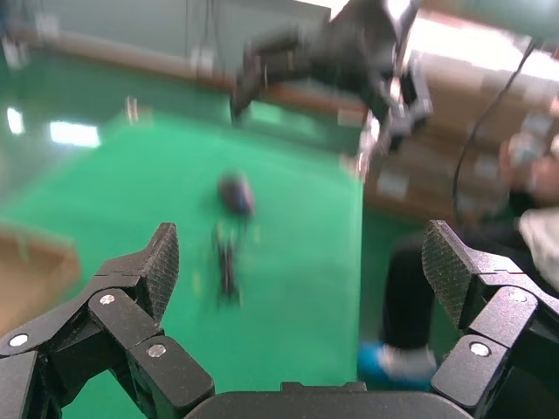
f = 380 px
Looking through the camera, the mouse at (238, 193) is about 52.5 centimeters away.
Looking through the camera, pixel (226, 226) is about 50.0 centimeters away.
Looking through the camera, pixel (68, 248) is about 41.3 centimeters away.
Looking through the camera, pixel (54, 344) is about 9.2 centimeters away.
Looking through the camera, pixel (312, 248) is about 49.6 centimeters away.
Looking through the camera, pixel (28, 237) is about 41.8 centimeters away.
